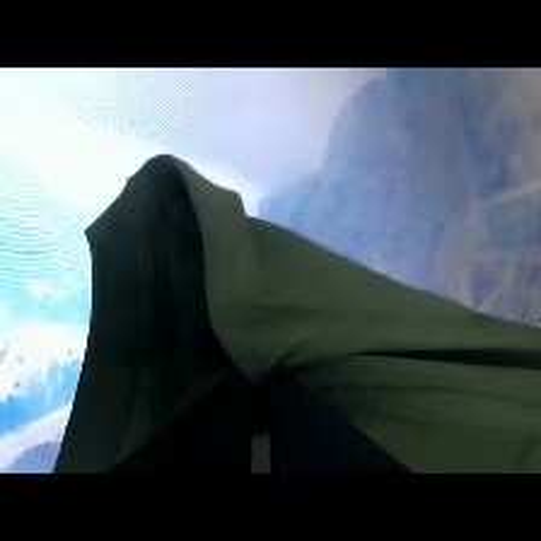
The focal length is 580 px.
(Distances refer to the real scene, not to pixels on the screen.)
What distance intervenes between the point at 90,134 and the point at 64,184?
0.080 ft

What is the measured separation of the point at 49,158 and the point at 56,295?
56 mm

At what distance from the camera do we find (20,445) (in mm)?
234

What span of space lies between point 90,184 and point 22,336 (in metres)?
0.068

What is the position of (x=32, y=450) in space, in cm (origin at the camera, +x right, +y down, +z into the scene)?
(-8.9, 7.0, 23.6)

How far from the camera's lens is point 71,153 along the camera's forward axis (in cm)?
23.8

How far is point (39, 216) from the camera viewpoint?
0.233 meters

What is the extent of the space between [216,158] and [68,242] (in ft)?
0.259

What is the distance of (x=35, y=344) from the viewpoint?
235mm

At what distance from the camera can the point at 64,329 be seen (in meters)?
0.240

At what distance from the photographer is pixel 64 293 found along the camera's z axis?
239 mm

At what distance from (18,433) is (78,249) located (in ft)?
0.256

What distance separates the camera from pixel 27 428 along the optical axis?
23.5 cm

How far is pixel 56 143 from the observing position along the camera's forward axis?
236 mm

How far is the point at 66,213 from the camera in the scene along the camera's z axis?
0.238 meters

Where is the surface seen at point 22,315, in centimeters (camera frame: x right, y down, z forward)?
(-9.2, 1.4, 23.2)

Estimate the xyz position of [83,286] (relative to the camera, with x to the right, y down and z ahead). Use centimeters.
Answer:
(-7.0, 0.3, 24.2)
